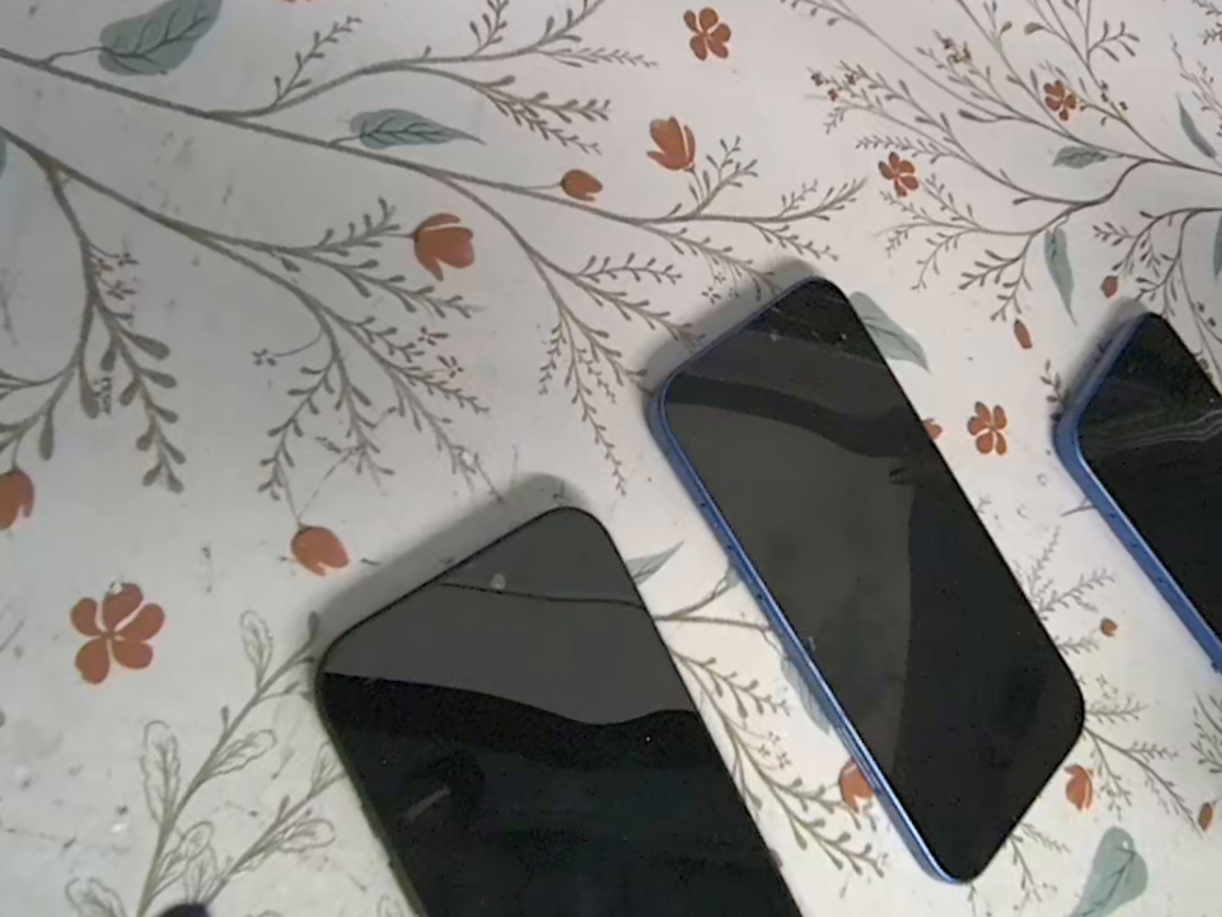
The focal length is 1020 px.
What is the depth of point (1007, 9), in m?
0.379
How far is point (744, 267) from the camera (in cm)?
29.4
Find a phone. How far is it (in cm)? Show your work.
Pixel: (794, 438)
Edges: (730, 330), (1023, 814)
Apparent size = √((1023 − 730)² + (814 − 330)²) = 566 px
Real size ≈ 14.6 cm
Distance from the camera = focal length × real size / apparent size = 1020 × 14.6 / 566 = 26.3 cm
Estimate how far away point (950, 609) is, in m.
0.284
